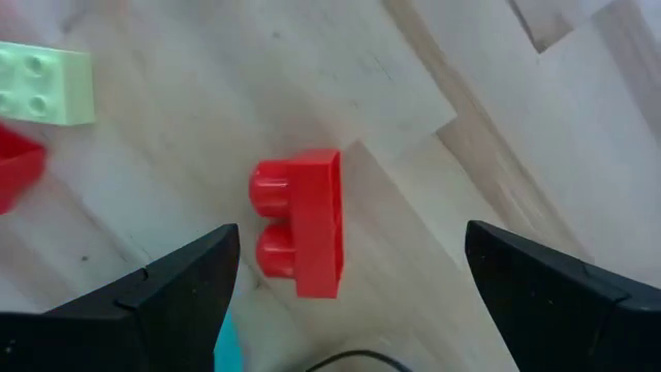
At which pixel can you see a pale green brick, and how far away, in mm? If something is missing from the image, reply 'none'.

[43, 85], 140 mm

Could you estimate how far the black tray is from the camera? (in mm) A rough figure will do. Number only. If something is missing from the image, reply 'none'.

none

